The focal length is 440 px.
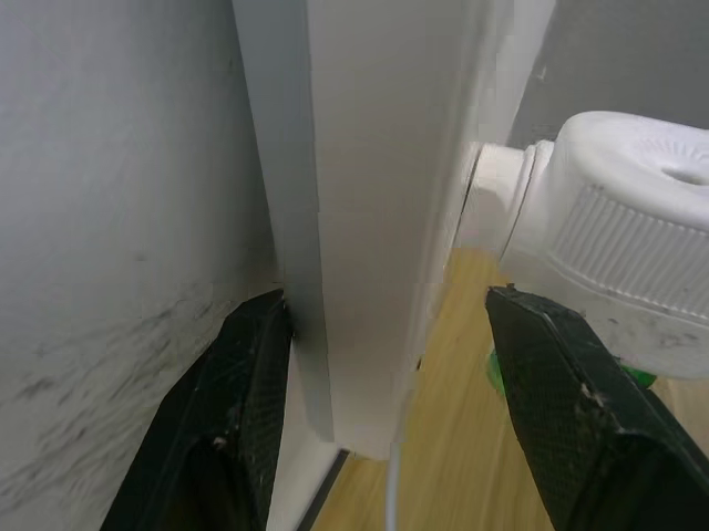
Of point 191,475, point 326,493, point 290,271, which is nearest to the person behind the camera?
point 191,475

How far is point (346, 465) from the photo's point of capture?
31.4 centimetres

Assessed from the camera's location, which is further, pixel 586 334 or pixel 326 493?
pixel 326 493

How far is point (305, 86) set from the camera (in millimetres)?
59

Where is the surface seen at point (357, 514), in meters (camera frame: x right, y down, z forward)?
(0.002, 0.169, 0.289)

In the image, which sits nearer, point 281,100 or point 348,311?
point 281,100

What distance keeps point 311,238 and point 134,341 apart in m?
0.036

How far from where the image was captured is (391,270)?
76 mm

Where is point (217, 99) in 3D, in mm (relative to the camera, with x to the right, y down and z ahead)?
(-23, -27, 72)

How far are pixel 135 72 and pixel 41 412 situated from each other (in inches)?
2.07

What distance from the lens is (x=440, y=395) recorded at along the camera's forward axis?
36.9cm

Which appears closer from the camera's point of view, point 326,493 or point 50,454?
point 50,454

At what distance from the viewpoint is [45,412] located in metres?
0.067

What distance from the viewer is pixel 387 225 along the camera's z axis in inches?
2.73

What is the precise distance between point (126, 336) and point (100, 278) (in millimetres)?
14

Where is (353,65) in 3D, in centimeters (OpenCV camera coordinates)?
(0.0, -2.5, 5.5)

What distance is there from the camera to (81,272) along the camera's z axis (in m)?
0.063

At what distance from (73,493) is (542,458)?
0.271 ft

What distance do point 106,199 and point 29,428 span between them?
1.47 inches

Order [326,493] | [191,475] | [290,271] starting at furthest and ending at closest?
[326,493], [290,271], [191,475]

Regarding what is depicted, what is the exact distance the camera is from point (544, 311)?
0.076 m

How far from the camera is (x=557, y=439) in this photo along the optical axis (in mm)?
67

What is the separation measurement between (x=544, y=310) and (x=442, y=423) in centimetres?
29.9
